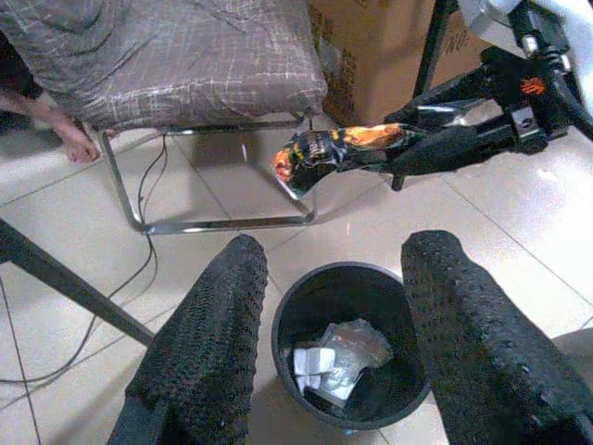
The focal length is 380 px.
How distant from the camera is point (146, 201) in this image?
1.00m

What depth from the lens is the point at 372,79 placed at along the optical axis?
907mm

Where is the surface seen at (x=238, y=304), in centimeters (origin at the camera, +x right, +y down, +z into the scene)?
(-1.1, 1.6, 7.2)

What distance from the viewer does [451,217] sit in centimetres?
95.3

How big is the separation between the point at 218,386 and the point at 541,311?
947 millimetres

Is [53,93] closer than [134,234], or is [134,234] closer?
[53,93]

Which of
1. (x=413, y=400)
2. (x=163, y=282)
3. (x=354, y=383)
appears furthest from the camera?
(x=163, y=282)

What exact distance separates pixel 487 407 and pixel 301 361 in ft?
2.21

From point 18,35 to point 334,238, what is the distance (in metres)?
0.69

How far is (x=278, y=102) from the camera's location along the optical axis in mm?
632

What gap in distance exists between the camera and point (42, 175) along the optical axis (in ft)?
3.47

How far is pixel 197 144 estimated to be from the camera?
3.640ft

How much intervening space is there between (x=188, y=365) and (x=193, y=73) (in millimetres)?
660

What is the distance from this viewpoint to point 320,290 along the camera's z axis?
0.66 metres

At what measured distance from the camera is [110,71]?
65.2 centimetres

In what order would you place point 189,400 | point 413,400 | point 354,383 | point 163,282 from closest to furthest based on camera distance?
point 189,400 → point 413,400 → point 354,383 → point 163,282

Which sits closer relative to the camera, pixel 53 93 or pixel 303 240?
pixel 53 93

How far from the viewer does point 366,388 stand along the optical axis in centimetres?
70.0

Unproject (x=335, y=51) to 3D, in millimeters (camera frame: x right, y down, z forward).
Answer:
(95, -438, 973)

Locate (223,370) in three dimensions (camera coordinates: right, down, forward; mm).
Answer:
(-12, 24, 62)

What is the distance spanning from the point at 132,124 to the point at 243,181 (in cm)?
41.1

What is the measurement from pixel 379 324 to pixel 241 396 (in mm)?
685

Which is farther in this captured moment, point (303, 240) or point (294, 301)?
point (303, 240)
